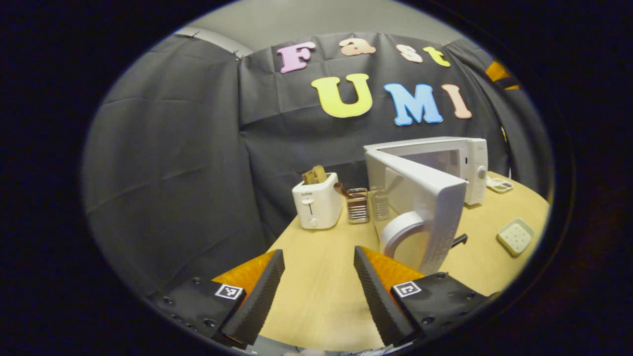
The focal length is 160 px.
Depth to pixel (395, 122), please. Maybe 0.757m.
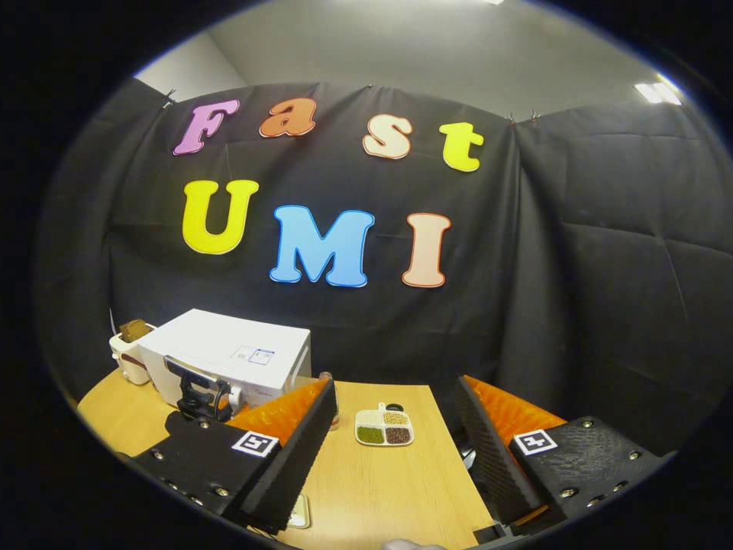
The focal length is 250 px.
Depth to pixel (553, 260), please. Maybe 0.650m.
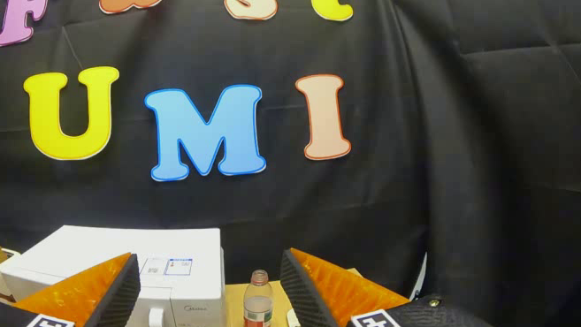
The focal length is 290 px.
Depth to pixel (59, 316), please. Maybe 0.061m.
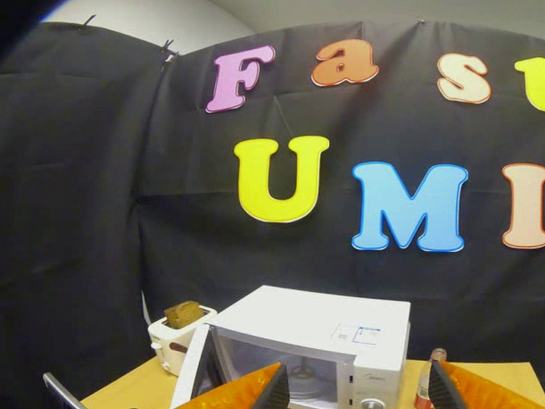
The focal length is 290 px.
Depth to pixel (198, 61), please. Maybe 1.100m.
